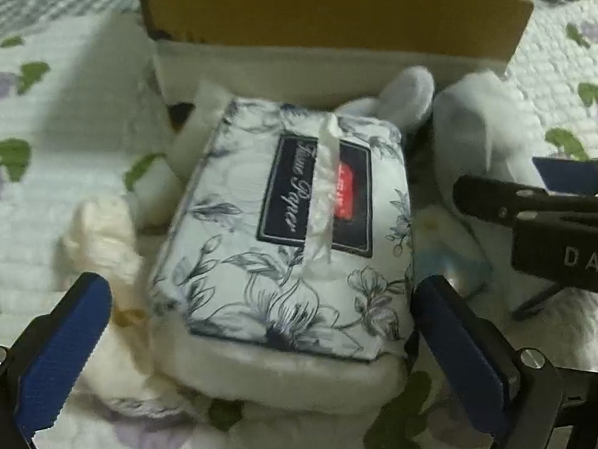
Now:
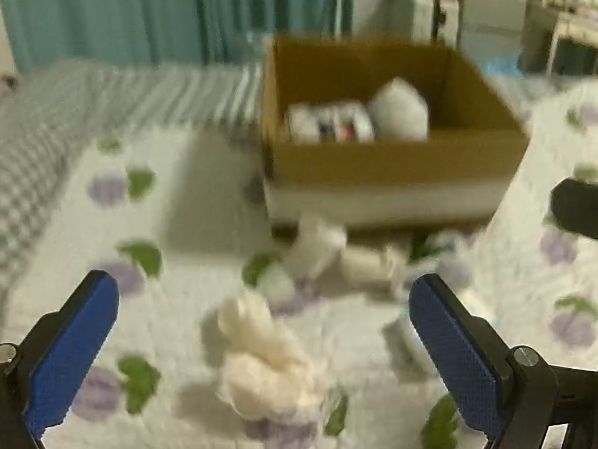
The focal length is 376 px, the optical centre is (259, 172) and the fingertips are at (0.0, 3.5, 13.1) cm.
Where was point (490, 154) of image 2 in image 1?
[481, 7]
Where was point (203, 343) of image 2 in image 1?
[53, 267]
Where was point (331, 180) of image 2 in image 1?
[241, 37]
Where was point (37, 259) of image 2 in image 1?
out of view
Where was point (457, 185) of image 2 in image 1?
[429, 51]
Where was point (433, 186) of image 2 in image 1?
[393, 50]
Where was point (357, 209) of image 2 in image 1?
[279, 80]
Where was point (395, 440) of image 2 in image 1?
[322, 448]
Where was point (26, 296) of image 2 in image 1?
out of view
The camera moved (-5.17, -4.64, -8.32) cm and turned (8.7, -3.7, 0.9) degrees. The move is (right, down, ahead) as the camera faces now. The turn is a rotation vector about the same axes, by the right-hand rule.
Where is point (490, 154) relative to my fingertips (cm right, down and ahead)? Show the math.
In image 1: (481, 7)
Lens distortion: too large to triangulate
Depth by eye ≈ 24.8 cm
Right of the camera ≈ 17.7 cm
Down from the camera ≈ -1.4 cm
From the fingertips = (right, down, depth) - fingertips = (17.7, -1.4, 24.8) - (0.0, 3.5, 13.1) = (17.7, -4.9, 11.7) cm
Between the fingers? no
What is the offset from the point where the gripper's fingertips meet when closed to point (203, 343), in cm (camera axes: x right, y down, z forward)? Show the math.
In image 1: (53, 267)
Lens distortion: too large to triangulate
Depth by eye ≈ 24.4 cm
Right of the camera ≈ -4.0 cm
Down from the camera ≈ 12.1 cm
From the fingertips = (right, down, depth) - fingertips = (-4.0, 12.1, 24.4) - (0.0, 3.5, 13.1) = (-4.0, 8.6, 11.3) cm
Between the fingers? no
